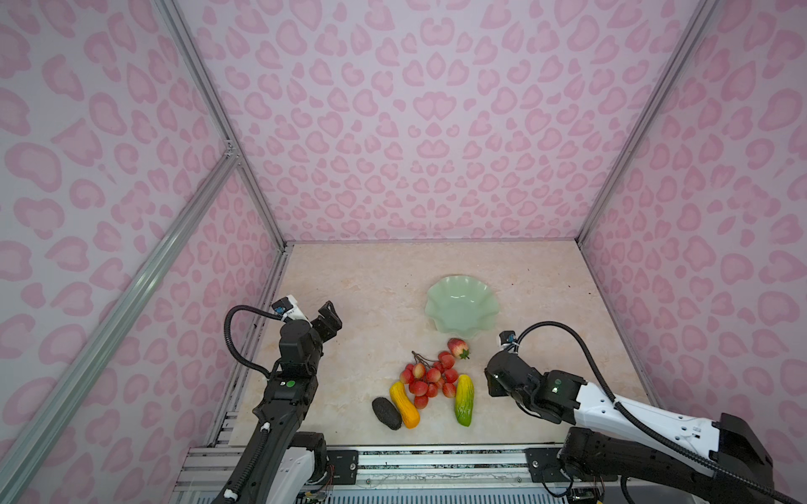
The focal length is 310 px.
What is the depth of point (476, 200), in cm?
113.3
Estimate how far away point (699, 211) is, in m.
0.77
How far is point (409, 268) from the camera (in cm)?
115.3
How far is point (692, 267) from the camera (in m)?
0.80
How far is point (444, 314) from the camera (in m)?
1.02
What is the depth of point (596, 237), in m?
1.19
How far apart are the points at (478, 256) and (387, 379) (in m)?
0.57
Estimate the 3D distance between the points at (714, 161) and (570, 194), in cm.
41.0
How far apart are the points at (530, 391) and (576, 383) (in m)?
0.08
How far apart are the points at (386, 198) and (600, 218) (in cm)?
78.6
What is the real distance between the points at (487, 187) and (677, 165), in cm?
51.2
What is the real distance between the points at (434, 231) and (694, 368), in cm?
86.6
